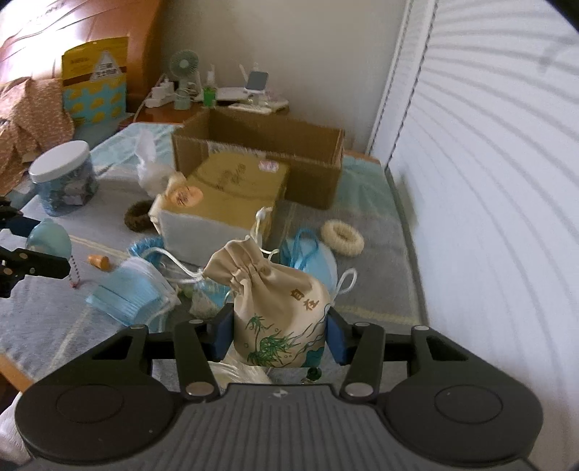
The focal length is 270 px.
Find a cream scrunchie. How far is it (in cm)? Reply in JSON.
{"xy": [342, 239], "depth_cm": 26.1}
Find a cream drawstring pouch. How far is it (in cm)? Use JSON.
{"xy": [279, 304], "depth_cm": 12.5}
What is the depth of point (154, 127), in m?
0.493
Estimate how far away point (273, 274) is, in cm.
13.2
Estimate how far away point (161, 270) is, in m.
0.236
